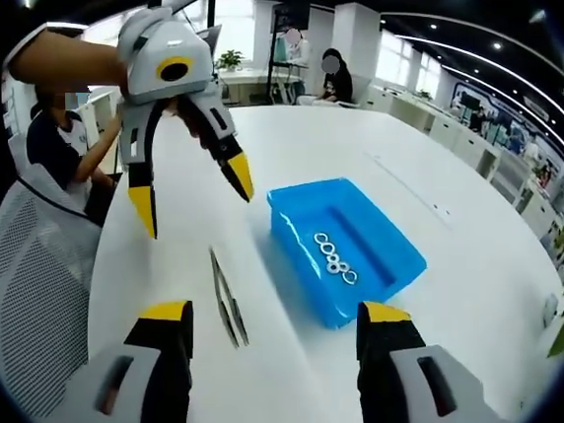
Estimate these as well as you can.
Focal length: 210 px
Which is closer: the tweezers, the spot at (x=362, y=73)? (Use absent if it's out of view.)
tweezers
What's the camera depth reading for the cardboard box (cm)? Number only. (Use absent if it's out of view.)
absent
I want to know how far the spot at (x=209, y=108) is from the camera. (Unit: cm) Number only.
18.0
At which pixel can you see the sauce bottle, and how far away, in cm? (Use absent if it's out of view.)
absent
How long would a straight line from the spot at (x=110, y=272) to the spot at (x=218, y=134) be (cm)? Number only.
21.3
